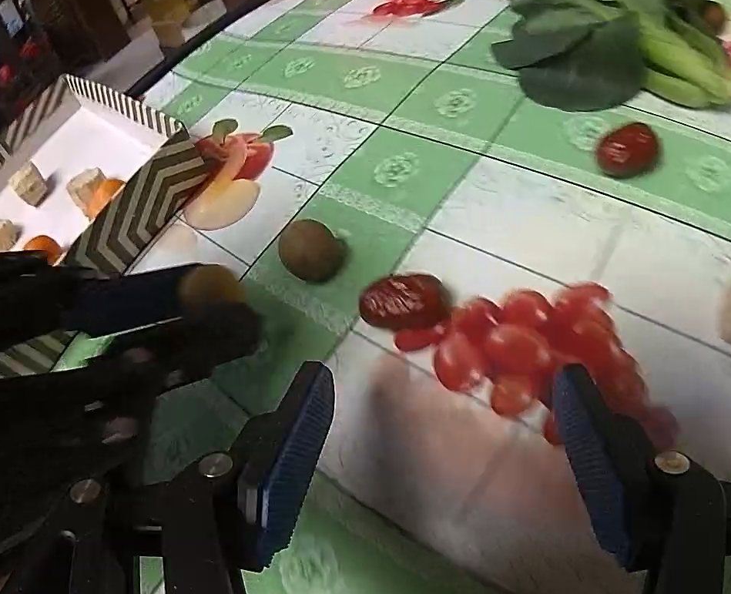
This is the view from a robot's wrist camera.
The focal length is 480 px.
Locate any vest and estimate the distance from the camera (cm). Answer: not in this picture
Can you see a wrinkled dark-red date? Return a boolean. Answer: true
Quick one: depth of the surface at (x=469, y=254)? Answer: 16.8 centimetres
